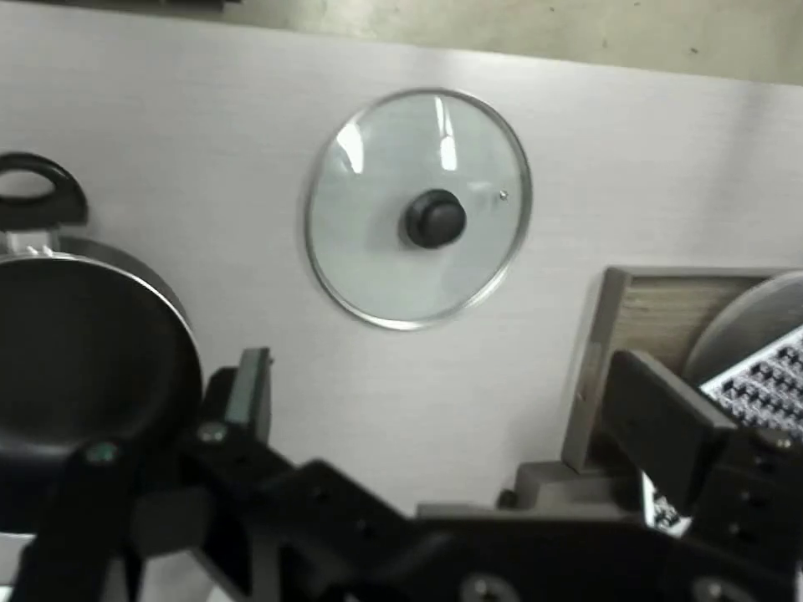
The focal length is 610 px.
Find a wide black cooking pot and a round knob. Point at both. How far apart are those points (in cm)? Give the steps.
Wide black cooking pot: at (38, 360), depth ≈ 57.0 cm
Round knob: at (437, 218), depth ≈ 59.2 cm
Difference in the image plane ≈ 39.7 cm
Depth difference = 59.2 − 57.0 = 2.2 cm
Distance = √(difference in the image plane² + depth difference²) = √(39.7² + 2.2²) = 39.8 cm
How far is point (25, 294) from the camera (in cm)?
54.7
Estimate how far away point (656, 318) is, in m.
0.726
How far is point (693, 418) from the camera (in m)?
0.126
